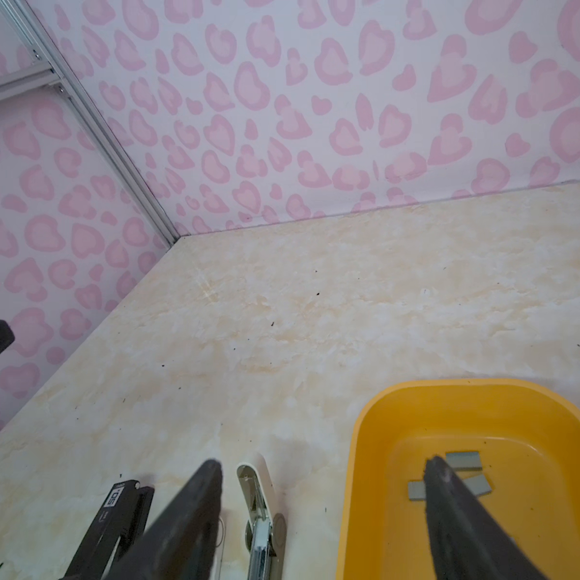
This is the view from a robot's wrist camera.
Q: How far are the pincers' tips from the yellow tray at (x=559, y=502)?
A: 244mm
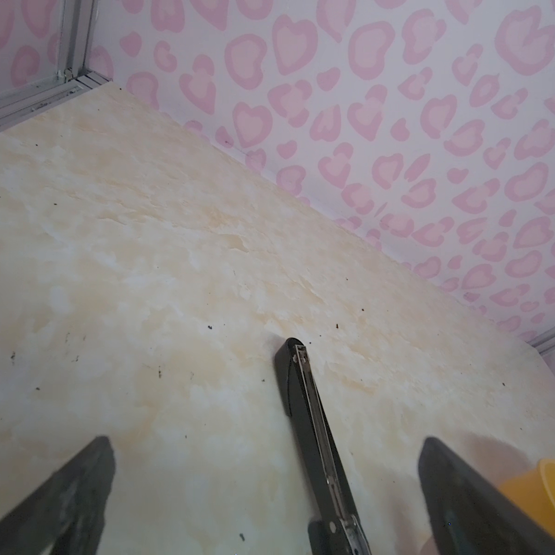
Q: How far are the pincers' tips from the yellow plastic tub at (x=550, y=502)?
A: 382mm
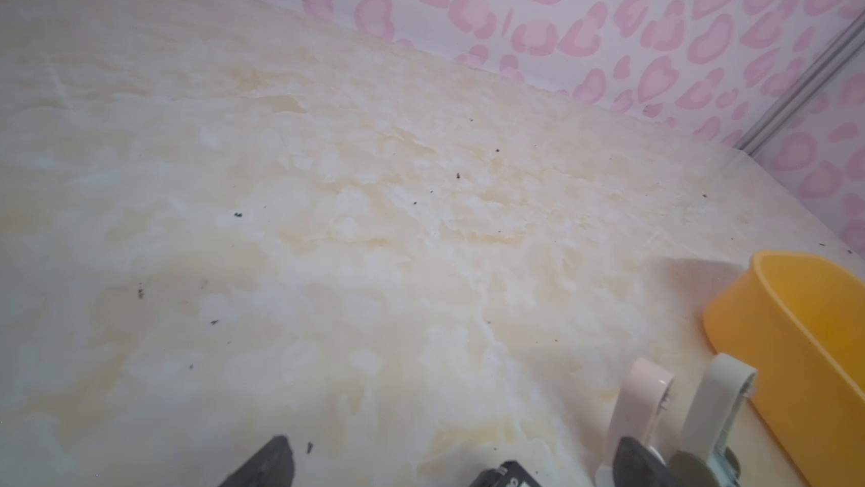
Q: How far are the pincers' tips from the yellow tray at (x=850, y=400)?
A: 264mm
